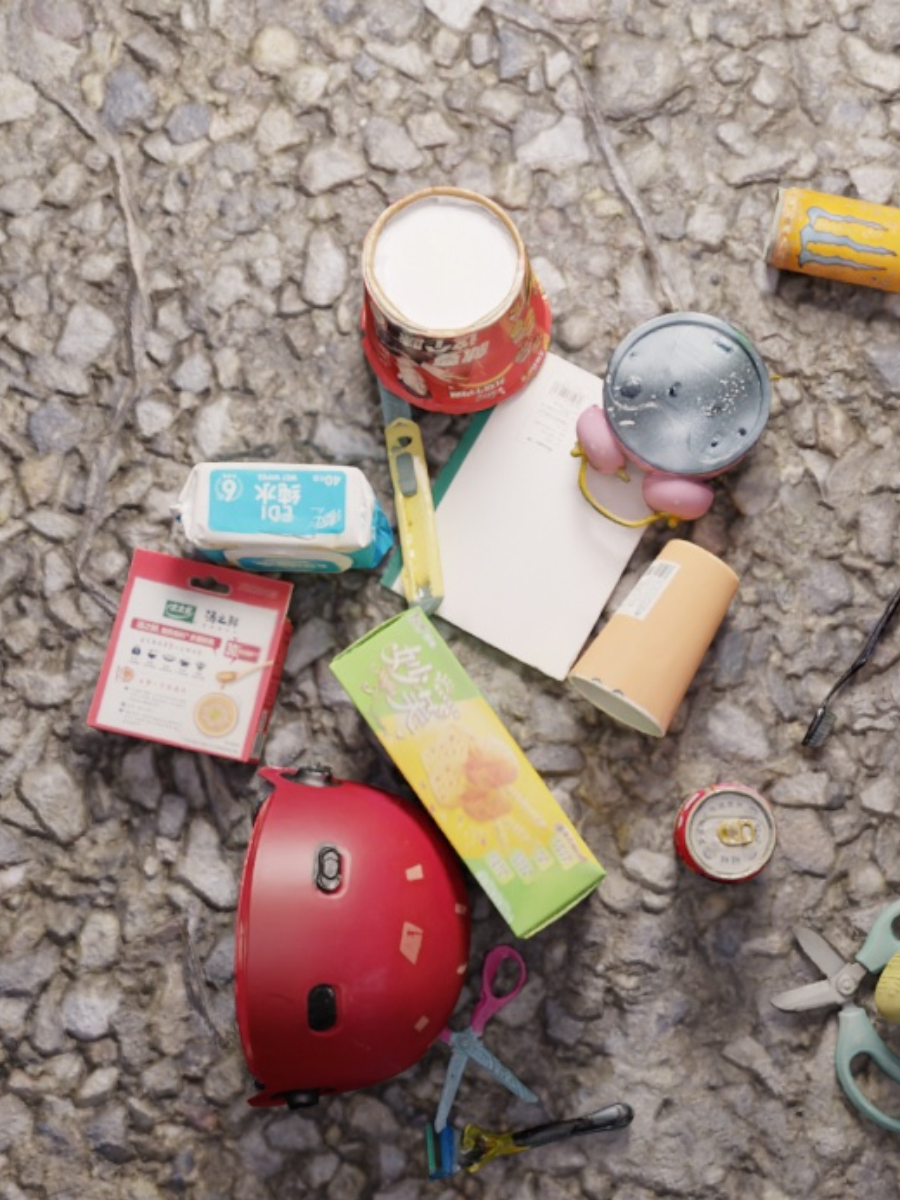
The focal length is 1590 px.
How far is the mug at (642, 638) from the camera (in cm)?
110.3
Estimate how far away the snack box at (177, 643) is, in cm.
109.6
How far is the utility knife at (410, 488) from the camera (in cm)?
113.1
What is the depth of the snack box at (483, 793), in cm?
103.9
